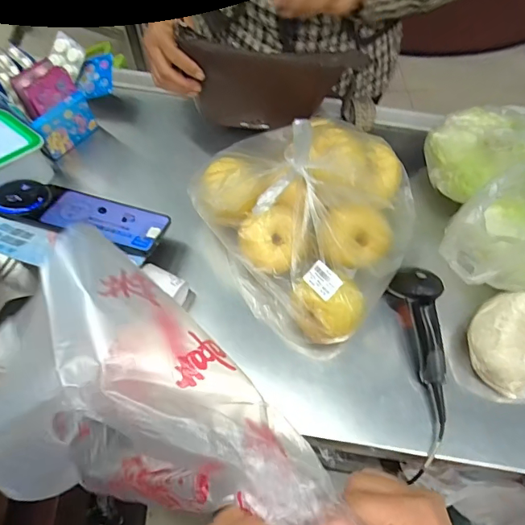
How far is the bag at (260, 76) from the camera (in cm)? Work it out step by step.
Edges: (176, 41), (368, 62)
Real size ≈ 28.0 cm
Size in the image = sqrt((368 - 176)^2 + (62 - 41)^2) = 193 px
Focal length ≈ 450 px
Distance from the camera = focal length * real size / size in the image = 450 * 28.0 / 193 = 65.3 cm
